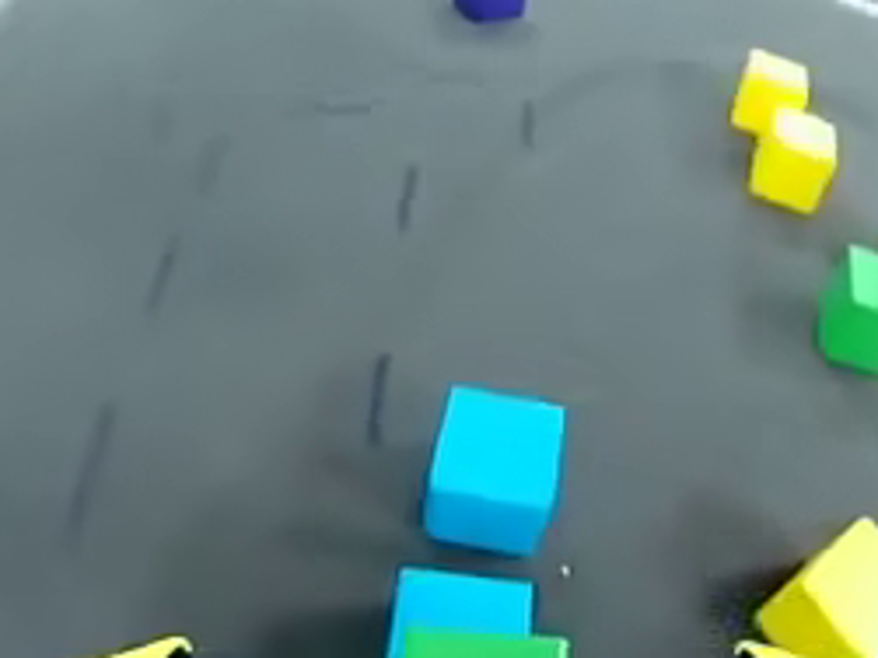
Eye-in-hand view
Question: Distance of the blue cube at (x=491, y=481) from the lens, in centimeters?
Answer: The camera is 17.8 centimeters from the blue cube at (x=491, y=481).

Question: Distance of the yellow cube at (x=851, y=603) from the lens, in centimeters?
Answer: The camera is 16.3 centimeters from the yellow cube at (x=851, y=603).

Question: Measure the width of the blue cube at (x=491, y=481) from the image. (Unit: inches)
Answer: 1.2 inches wide.

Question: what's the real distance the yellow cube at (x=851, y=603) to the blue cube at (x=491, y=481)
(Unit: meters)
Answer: About 0.099 meters apart.

